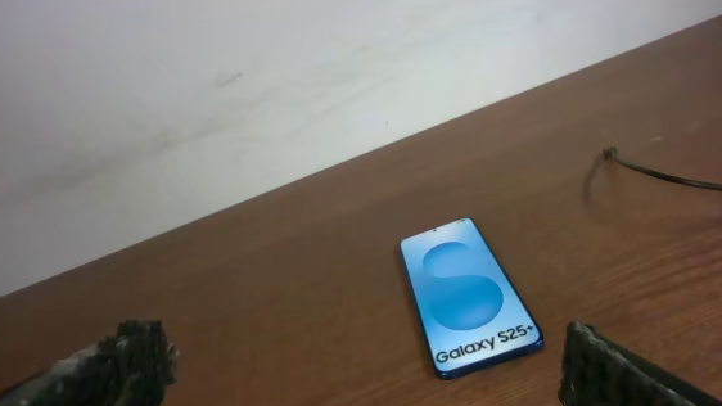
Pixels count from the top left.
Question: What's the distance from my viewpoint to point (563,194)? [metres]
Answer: 0.39 metres

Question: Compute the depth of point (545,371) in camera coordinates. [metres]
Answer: 0.26 metres

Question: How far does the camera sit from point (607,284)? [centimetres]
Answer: 29 centimetres

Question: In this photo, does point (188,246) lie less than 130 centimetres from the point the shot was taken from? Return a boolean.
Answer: True

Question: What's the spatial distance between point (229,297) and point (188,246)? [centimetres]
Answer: 17 centimetres

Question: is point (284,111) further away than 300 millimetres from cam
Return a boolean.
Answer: True

